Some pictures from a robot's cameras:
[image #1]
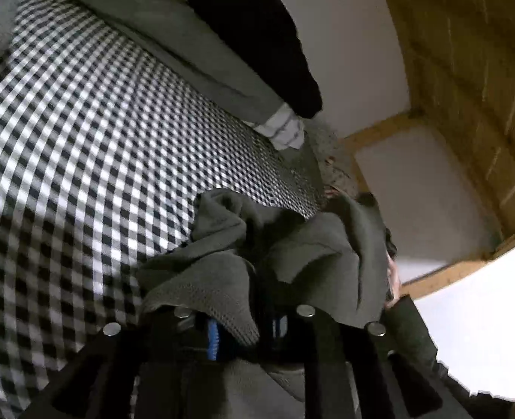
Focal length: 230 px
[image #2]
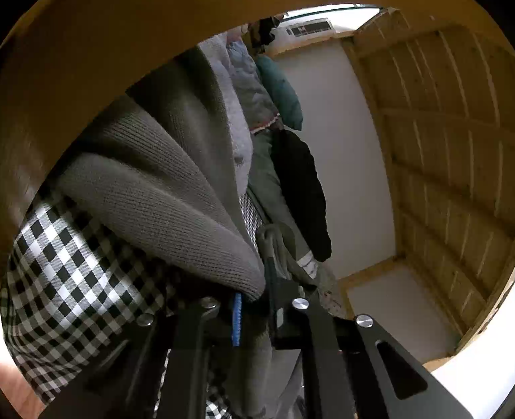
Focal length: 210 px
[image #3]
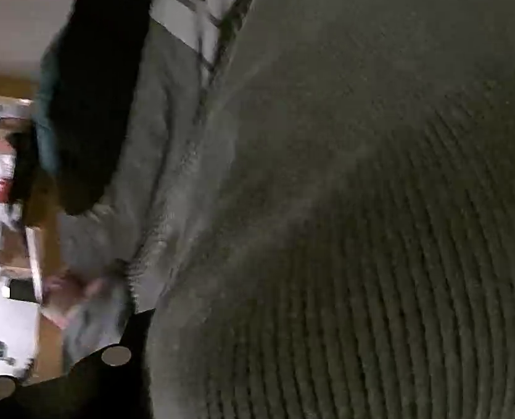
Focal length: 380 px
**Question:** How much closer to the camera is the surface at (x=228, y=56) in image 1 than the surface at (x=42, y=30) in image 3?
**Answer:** 80.5 centimetres

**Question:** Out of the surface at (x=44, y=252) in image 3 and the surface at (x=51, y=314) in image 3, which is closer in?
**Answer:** the surface at (x=51, y=314) in image 3

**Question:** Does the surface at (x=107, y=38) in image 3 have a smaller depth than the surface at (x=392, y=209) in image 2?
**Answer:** yes

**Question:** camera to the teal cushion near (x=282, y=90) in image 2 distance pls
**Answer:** 81.7 centimetres

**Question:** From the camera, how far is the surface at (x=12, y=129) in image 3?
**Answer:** 150.3 centimetres

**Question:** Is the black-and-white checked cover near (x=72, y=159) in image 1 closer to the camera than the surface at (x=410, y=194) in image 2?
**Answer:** yes

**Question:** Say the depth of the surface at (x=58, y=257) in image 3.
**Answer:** 109.6 centimetres

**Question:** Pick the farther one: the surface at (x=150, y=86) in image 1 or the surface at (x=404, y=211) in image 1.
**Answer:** the surface at (x=404, y=211) in image 1

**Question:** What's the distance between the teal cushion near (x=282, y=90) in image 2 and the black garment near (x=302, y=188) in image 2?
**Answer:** 49.7 centimetres

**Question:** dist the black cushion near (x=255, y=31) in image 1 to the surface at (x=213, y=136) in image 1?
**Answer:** 20.7 centimetres

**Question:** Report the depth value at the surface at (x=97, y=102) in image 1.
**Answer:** 16.5 centimetres

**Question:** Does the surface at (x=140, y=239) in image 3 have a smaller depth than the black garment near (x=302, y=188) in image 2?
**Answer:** no

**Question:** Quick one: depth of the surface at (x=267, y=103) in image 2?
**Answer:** 63.8 centimetres

